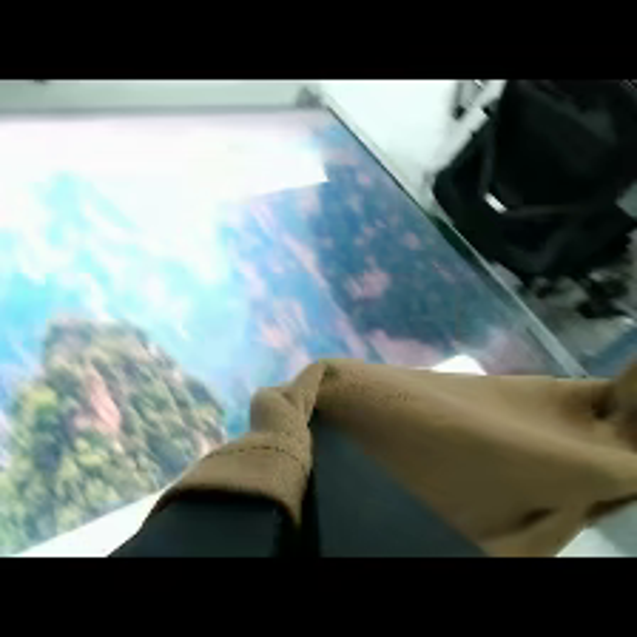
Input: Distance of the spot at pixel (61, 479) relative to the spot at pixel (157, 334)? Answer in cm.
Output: 22 cm
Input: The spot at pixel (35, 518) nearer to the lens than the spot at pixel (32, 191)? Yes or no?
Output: yes
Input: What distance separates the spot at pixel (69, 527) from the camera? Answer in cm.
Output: About 62 cm.
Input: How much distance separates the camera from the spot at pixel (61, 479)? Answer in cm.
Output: Its depth is about 65 cm.
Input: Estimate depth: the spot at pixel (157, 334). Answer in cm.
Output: The depth is 81 cm.
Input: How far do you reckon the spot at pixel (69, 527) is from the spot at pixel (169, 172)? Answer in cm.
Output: About 57 cm, straight-line.
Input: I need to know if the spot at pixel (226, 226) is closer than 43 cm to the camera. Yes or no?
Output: no
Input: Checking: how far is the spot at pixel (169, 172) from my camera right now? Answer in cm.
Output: It's roughly 102 cm from the lens.
